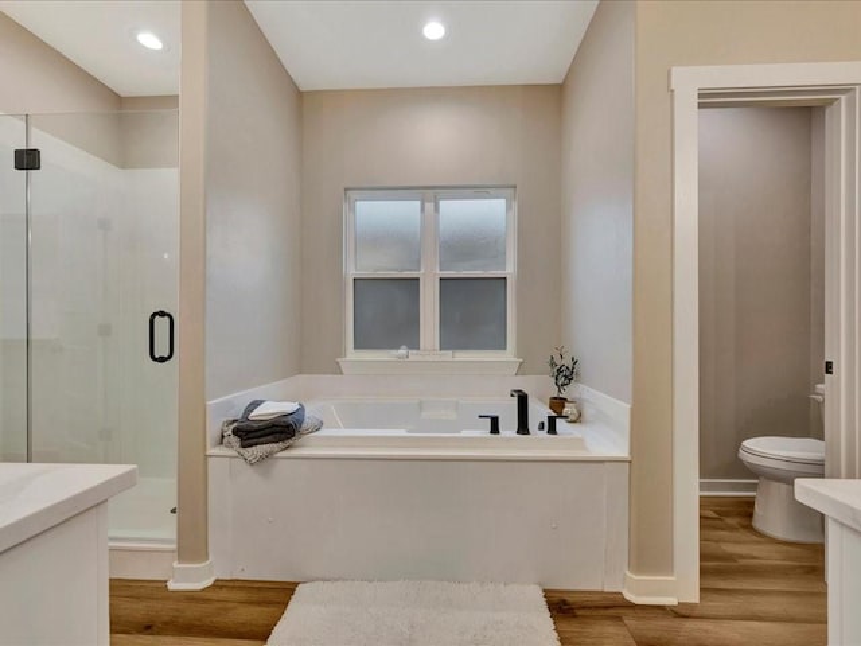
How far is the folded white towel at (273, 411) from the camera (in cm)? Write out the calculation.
Edge pixels: (247, 417), (299, 405)
Physical size ≈ 24.6 cm
Size in pixels = sqrt((299 - 247)^2 + (417 - 405)^2) = 53 px
Focal length ≈ 460 px
Depth = focal length * physical size / size in pixels = 460 * 24.6 / 53 = 213.5 cm
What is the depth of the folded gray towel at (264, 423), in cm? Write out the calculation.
Edge pixels: (232, 428), (305, 415)
Physical size ≈ 33.0 cm
Size in pixels = sqrt((305 - 232)^2 + (428 - 415)^2) = 74 px
Depth = focal length * physical size / size in pixels = 460 * 33.0 / 74 = 205.1 cm
